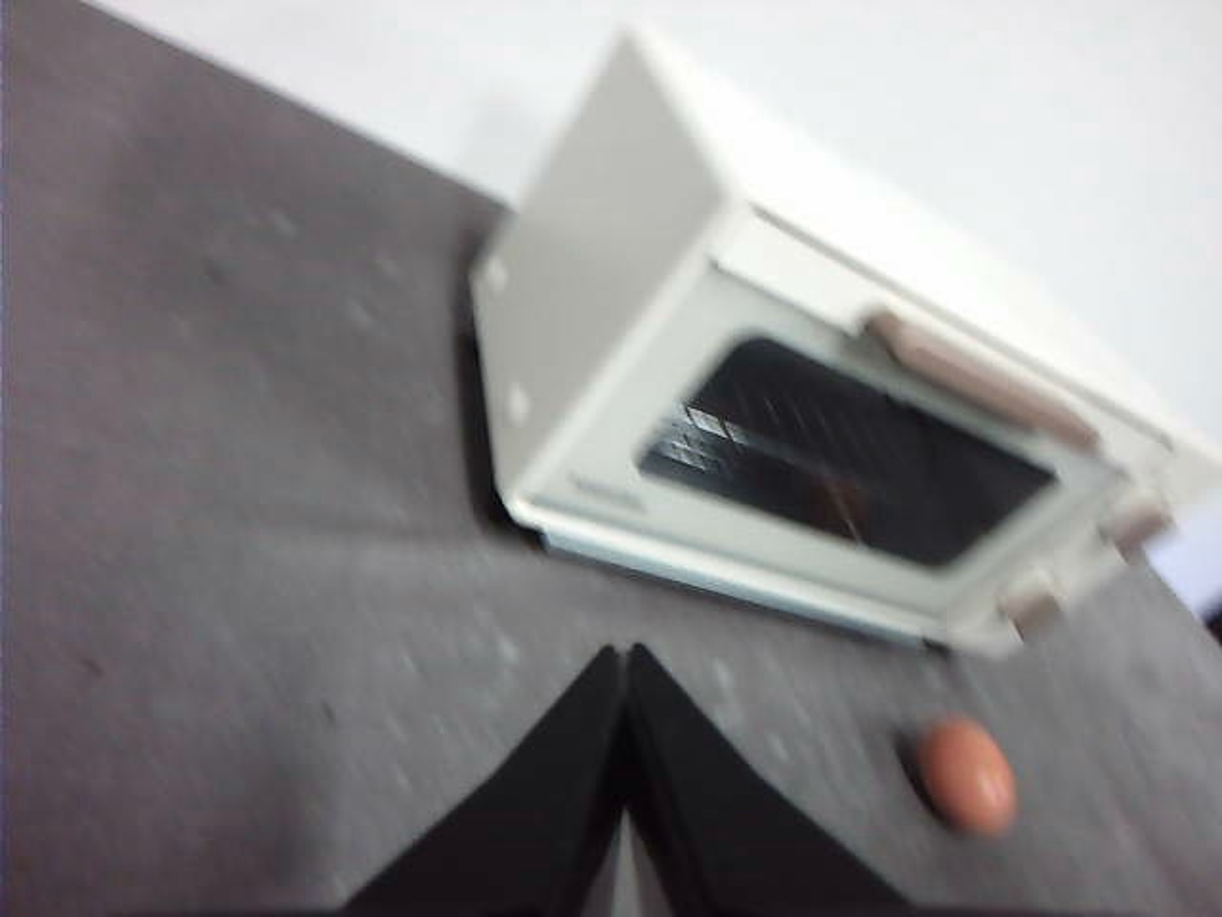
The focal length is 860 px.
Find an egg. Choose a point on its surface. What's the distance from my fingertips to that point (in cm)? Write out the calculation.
Where the fingertips would meet: at (632, 667), depth ~ 12.3 cm
Egg: at (965, 768), depth ~ 44.5 cm
Forward = object depth - fingertip depth = 44.5 - 12.3 = 32.2 cm
Right of the fingertips ~ 17.2 cm
Down from the fingertips ~ 12.8 cm
Distance = sqrt(forward**2 + right**2 + down**2) = sqrt(32.2**2 + 17.2**2 + 12.8**2) = 38.7 cm
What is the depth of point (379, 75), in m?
0.650
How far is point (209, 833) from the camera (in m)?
0.252
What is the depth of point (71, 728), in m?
0.252
